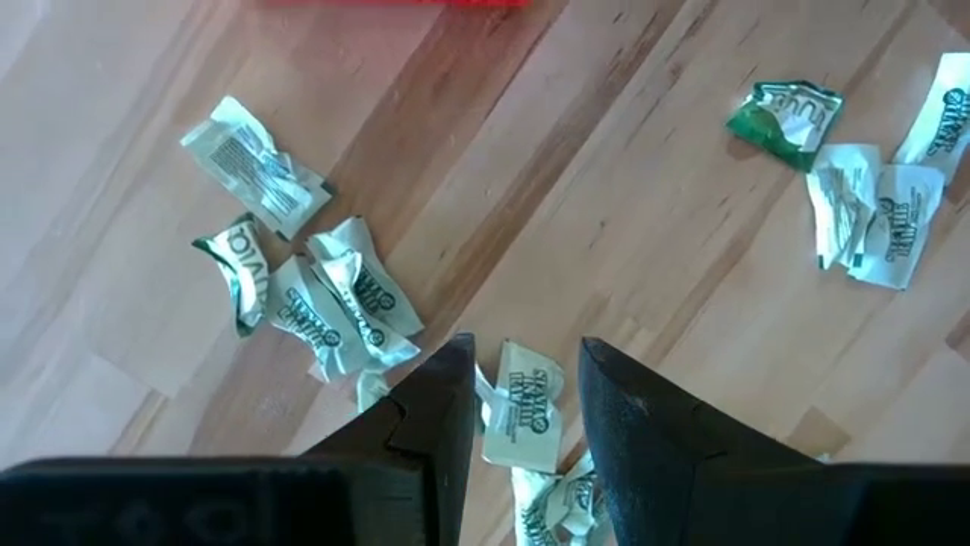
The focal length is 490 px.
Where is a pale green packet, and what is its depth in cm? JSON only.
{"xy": [231, 244], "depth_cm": 21.4}
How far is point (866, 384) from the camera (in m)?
0.260
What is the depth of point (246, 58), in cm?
21.6
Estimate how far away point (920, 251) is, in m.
0.249
